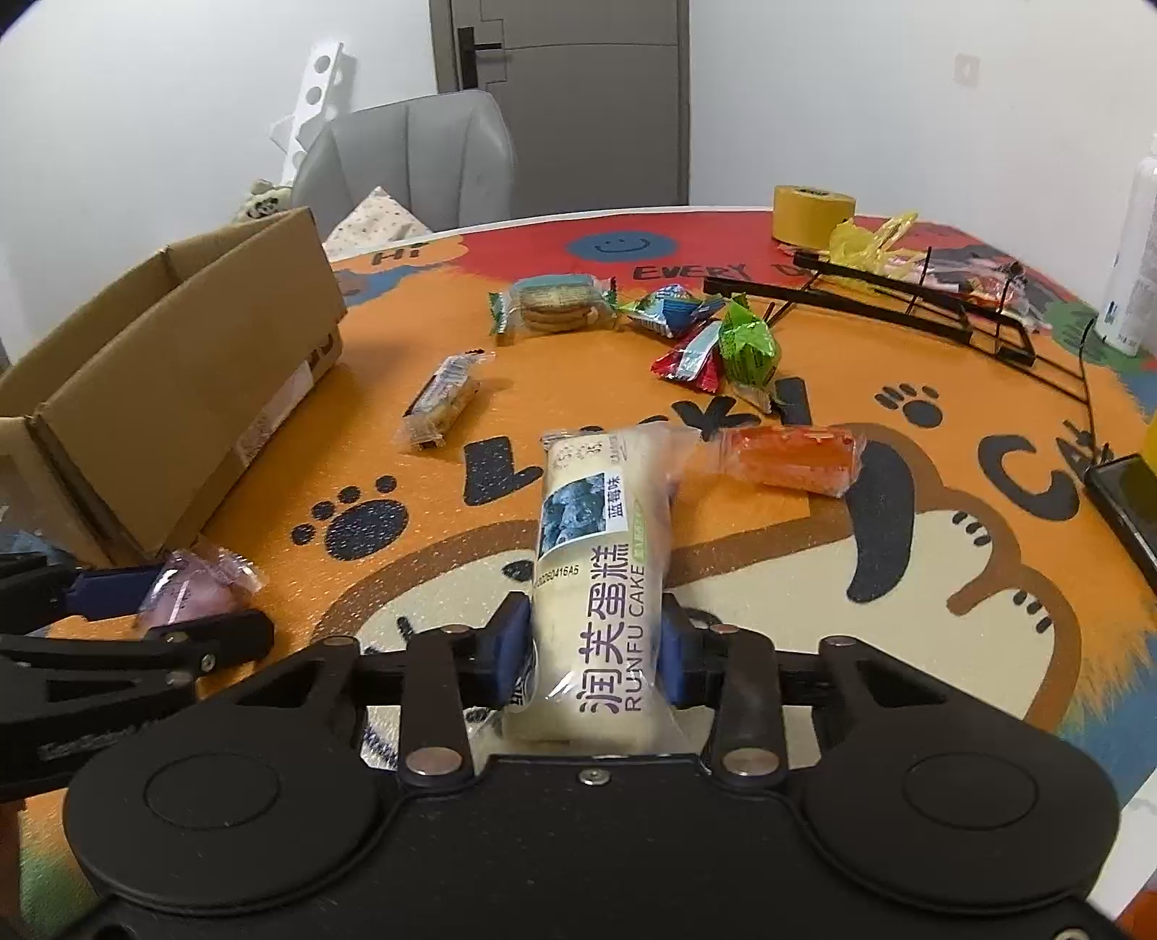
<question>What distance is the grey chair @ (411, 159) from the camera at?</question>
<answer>The grey chair @ (411, 159) sits 91.8 centimetres from the camera.</answer>
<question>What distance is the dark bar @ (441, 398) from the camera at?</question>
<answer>The dark bar @ (441, 398) sits 24.1 centimetres from the camera.</answer>
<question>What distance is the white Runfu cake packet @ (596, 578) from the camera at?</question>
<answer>The white Runfu cake packet @ (596, 578) sits 13.0 centimetres from the camera.</answer>
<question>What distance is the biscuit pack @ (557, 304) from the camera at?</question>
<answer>The biscuit pack @ (557, 304) sits 31.2 centimetres from the camera.</answer>
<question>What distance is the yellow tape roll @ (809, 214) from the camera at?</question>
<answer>The yellow tape roll @ (809, 214) sits 41.9 centimetres from the camera.</answer>
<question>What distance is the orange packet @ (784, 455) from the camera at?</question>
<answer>The orange packet @ (784, 455) sits 20.3 centimetres from the camera.</answer>
